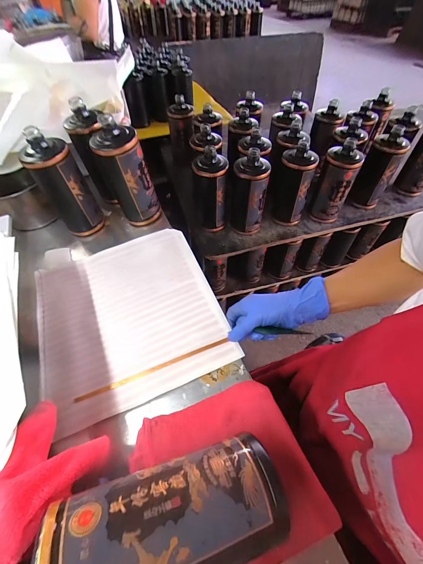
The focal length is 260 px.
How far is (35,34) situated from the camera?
0.971 meters

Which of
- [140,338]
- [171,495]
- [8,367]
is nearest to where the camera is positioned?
[171,495]

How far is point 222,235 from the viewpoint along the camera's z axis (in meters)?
0.666

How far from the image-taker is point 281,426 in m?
0.283

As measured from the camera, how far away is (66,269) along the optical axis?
496mm

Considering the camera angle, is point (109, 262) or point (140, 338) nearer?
point (140, 338)

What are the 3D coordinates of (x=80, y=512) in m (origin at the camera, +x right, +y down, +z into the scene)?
(-0.089, 0.157, 0.177)

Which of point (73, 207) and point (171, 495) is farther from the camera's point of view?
point (73, 207)

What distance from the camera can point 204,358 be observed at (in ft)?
1.236

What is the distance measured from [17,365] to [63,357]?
0.126 meters

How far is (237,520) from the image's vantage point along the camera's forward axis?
7.24 inches

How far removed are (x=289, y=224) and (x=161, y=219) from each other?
33.3cm

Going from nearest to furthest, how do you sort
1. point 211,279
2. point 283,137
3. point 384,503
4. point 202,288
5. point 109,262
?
point 384,503 → point 202,288 → point 109,262 → point 283,137 → point 211,279

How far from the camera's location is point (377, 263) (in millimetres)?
354

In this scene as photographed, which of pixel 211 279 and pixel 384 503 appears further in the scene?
pixel 211 279

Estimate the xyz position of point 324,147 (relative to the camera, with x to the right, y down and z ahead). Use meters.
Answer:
(0.327, -0.389, 0.751)

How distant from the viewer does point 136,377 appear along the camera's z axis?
36.5cm

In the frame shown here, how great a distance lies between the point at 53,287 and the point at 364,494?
536mm

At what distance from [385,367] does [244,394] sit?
149 millimetres

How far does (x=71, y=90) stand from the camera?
0.655 m

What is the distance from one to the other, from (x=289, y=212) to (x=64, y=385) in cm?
65.9

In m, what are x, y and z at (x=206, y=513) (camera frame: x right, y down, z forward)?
(-0.003, 0.162, 0.182)

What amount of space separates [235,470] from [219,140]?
25.48 inches
